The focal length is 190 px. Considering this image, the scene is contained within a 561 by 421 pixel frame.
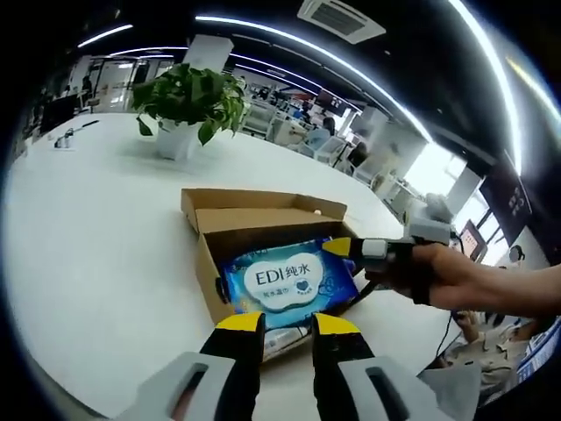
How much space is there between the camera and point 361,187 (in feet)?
3.834

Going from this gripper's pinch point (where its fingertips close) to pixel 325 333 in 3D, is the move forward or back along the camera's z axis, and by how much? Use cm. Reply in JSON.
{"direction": "back", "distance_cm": 4.6}

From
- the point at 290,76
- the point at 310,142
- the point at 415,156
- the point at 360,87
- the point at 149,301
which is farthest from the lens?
the point at 290,76

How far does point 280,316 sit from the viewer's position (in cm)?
20.5

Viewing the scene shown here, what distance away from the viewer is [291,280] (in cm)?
23.5

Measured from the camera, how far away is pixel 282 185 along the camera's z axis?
609 millimetres

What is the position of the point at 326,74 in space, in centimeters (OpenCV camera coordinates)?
(110.5, -453.0, 397.7)

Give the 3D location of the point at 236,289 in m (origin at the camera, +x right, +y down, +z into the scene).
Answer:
(-0.064, 0.075, 0.210)

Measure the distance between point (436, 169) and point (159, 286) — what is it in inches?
217.38

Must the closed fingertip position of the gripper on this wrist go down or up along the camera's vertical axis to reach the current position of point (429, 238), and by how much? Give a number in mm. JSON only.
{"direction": "up", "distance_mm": 38}

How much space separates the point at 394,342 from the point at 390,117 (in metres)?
6.470

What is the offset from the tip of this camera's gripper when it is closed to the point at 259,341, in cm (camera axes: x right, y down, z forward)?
(-1.2, 0.4, -4.9)

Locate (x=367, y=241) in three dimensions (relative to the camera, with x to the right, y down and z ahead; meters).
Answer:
(0.099, 0.017, 0.217)

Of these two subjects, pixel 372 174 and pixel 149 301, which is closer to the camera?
pixel 149 301

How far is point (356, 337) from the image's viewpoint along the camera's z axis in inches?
2.83

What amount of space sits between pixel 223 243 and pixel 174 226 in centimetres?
14.2

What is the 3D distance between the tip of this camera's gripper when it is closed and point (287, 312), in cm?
10.1

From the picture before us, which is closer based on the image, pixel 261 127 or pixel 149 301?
pixel 149 301

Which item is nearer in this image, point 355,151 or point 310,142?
point 310,142

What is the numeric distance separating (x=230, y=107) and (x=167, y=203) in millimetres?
349

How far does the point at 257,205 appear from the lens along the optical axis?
39.7 centimetres

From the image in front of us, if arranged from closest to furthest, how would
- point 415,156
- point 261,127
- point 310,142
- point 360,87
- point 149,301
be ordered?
point 149,301 < point 310,142 < point 261,127 < point 360,87 < point 415,156

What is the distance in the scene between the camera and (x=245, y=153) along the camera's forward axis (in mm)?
707

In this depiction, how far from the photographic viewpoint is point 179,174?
1.349 feet

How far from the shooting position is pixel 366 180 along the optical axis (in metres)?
2.940

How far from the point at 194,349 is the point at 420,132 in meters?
5.899

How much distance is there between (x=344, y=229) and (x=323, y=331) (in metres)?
0.307
